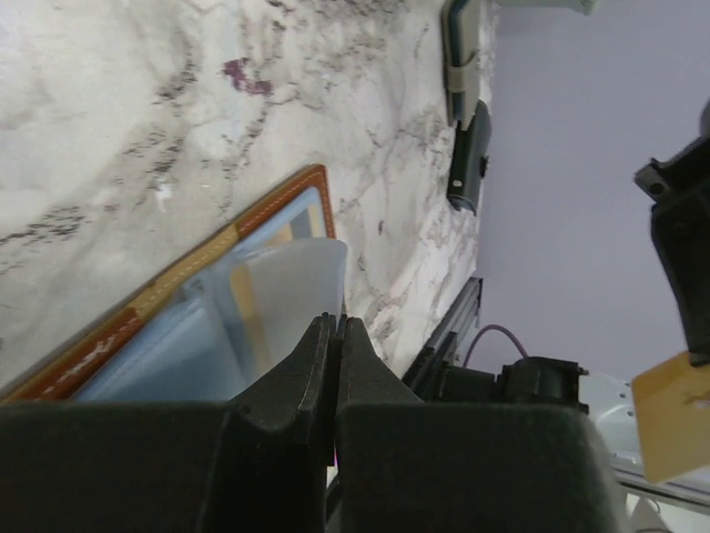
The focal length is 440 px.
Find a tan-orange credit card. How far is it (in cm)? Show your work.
Position in the image: (671, 393)
Endpoints: (668, 360), (684, 473)
Apparent span = √((684 - 668)² + (473 - 360)²) = 114 px
Real span ≈ 4.1 cm
Depth = focal length × real span / apparent span = 440 × 4.1 / 114 = 15.8 cm
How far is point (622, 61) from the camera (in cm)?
58.9
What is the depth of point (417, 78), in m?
0.30
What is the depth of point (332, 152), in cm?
20.0
